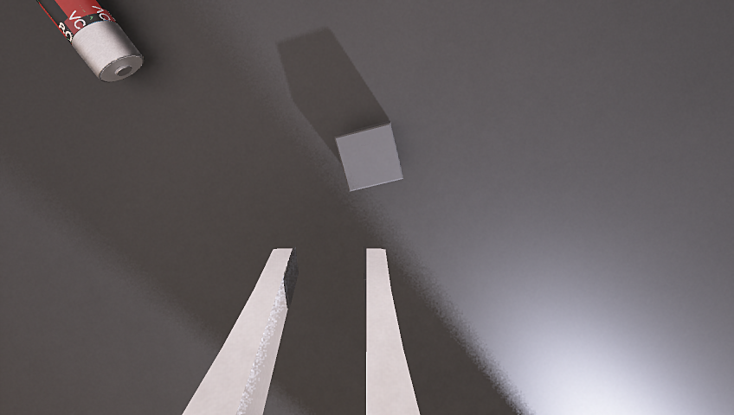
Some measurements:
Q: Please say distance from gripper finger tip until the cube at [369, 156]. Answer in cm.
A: Around 6.4 cm
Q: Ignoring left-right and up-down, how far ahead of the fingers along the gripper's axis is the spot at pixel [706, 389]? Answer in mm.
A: Around 45 mm
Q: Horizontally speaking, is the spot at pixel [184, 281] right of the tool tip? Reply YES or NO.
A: NO
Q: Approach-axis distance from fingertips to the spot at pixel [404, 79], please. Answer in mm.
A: Around 93 mm
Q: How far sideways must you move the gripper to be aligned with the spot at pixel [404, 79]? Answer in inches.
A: Right by 1.1 in
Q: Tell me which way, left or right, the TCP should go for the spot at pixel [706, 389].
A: Right
